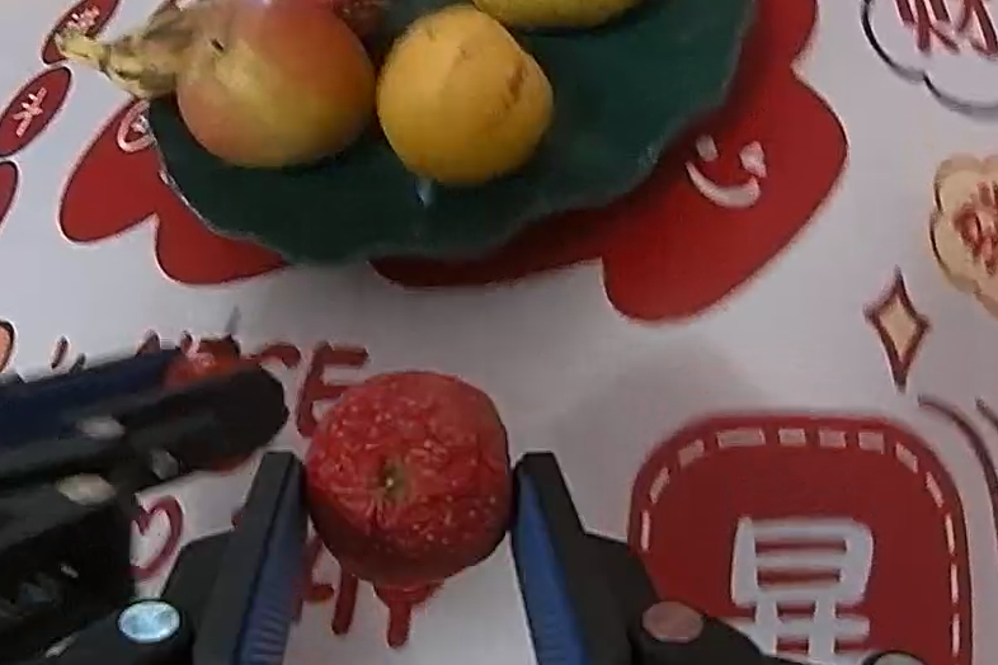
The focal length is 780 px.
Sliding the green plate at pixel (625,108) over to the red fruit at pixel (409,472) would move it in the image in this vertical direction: down.
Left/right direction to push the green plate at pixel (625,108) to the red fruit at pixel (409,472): left.
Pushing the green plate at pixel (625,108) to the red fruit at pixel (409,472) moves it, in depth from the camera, closer
